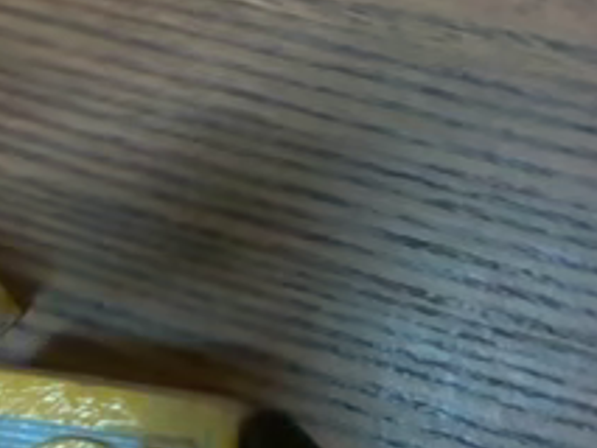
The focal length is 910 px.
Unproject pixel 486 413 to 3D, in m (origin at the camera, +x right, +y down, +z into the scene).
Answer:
(0.022, 0.023, 0.123)

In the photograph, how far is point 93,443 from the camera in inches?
3.25

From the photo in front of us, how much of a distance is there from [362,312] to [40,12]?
0.062 m

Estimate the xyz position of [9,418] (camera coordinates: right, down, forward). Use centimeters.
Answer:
(-2.6, 1.8, 8.2)

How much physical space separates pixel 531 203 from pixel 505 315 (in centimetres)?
1.5

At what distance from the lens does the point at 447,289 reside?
0.410 ft

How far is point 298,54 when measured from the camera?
12.9 cm

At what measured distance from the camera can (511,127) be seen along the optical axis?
0.129 metres

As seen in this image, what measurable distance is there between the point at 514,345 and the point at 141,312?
0.047 metres

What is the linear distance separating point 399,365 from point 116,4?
0.063 m

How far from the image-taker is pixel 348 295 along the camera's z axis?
0.124m

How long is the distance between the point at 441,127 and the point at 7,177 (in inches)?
2.36

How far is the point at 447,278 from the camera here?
125mm

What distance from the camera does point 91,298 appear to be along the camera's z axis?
4.80 inches

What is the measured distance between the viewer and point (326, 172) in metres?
0.127

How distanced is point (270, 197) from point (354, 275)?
0.049 feet

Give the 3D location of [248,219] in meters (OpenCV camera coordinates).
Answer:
(-0.007, -0.001, 0.125)

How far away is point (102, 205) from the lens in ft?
0.407
